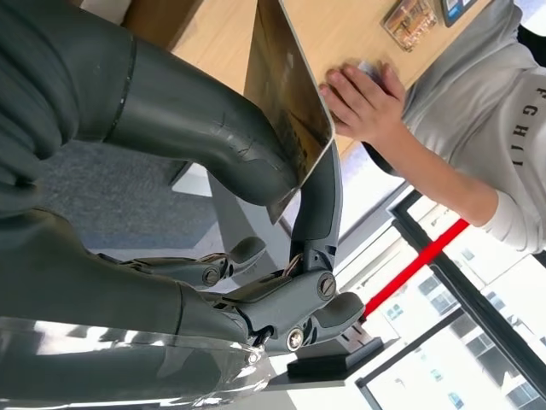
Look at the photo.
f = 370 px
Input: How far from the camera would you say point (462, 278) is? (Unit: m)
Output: 3.06
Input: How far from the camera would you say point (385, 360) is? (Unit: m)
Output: 3.50
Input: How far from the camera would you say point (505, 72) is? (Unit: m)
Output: 0.86
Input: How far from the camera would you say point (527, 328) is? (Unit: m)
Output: 2.81
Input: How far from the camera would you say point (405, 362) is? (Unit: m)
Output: 3.38
